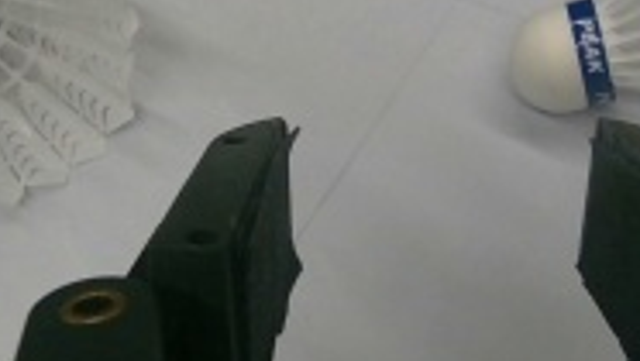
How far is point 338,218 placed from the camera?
179mm

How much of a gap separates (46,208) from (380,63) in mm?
93

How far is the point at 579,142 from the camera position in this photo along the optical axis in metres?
0.18

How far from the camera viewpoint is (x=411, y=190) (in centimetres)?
18.0

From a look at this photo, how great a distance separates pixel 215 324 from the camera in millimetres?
75

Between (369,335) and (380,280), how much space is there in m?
0.01

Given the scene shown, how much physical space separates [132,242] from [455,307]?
79mm

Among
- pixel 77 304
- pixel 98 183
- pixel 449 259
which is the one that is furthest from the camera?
pixel 98 183

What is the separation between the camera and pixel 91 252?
18.5cm

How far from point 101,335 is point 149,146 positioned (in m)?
0.13

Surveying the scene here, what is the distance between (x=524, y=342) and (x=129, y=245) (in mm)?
95

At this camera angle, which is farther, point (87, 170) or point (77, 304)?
point (87, 170)

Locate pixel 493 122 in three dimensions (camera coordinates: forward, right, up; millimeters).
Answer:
(187, 44, 15)

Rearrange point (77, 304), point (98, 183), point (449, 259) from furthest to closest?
point (98, 183) > point (449, 259) > point (77, 304)

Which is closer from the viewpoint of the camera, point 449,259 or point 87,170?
point 449,259

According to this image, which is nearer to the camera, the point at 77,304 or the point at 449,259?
the point at 77,304

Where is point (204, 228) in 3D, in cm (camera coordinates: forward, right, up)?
(7.8, -1.2, -0.5)

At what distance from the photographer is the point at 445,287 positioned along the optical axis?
0.17m

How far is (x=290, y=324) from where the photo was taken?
0.551ft

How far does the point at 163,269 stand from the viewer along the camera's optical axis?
7.5 centimetres

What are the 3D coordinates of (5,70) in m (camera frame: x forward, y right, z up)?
(0.214, -0.087, 0.031)

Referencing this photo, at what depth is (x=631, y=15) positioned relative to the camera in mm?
162
